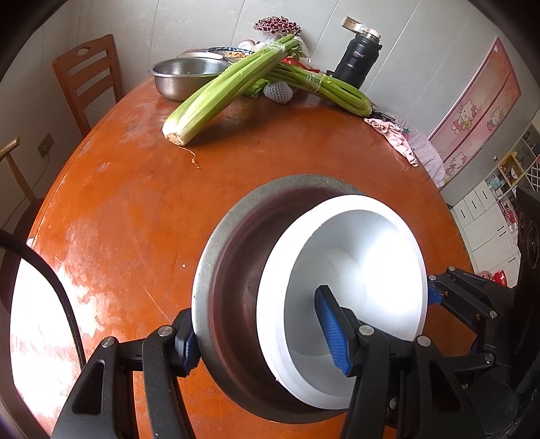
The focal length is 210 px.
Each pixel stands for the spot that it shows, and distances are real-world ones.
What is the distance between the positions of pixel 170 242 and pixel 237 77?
24.0 centimetres

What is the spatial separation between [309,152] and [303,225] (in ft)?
0.850

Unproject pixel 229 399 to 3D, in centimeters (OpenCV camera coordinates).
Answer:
(-3.0, 12.7, 12.2)

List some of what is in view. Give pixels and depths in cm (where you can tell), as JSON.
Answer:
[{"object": "steel bowl", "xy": [233, 280]}, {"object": "orange table", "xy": [135, 203], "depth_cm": 18.3}, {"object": "white bowl", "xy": [354, 257], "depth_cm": 13.6}]

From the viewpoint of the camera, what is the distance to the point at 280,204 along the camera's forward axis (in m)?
0.114

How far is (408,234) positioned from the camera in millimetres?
104

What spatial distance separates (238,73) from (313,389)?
347mm

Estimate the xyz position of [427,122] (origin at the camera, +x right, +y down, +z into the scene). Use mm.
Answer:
(1194, -846, 1024)

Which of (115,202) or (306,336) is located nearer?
(306,336)

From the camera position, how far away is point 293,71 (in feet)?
1.115

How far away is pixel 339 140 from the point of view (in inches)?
14.42

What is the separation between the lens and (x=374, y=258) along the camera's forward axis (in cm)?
12.6

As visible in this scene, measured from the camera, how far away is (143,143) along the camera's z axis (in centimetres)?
22.7

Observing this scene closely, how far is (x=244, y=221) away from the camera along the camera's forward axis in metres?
0.103

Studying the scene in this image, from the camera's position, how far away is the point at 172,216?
18.9 cm

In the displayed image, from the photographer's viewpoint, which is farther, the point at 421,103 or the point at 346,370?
the point at 421,103

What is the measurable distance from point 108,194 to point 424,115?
173.5 cm

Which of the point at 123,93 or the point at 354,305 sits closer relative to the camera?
the point at 354,305
